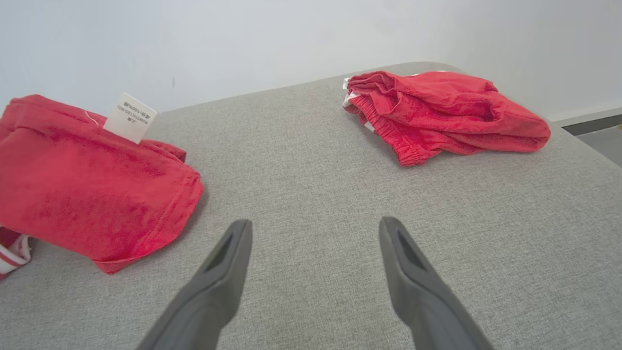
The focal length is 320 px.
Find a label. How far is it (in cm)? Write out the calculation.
Pixel: (131, 116)
Endpoints: (120, 135), (141, 101)
Span in the image = √((141 - 120)² + (135 - 101)²) = 40 px
Physical span ≈ 2.9 cm
Distance = focal length · physical span / span in the image = 320 · 2.9 / 40 = 23.2 cm
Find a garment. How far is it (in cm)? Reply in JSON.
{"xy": [58, 181], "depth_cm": 20.7}
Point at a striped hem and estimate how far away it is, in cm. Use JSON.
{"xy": [1, 253], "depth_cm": 23.0}
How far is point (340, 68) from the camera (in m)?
0.635
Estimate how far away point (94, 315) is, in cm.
20.8
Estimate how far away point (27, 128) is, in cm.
20.9
